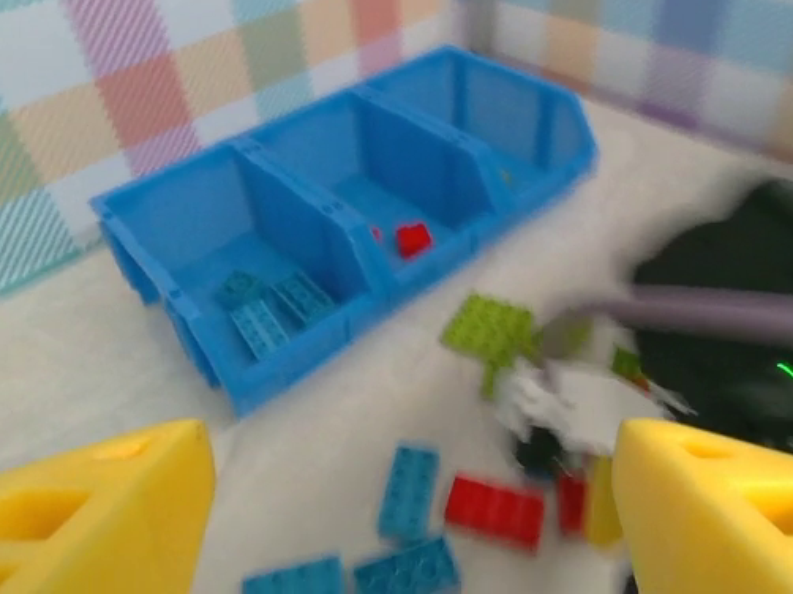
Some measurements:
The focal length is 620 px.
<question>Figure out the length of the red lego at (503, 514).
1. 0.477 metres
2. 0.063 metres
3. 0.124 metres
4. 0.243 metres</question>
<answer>2. 0.063 metres</answer>
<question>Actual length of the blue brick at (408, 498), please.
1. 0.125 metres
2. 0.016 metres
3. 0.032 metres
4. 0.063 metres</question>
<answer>4. 0.063 metres</answer>
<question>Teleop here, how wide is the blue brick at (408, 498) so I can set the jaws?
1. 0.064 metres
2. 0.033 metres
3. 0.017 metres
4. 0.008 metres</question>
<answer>2. 0.033 metres</answer>
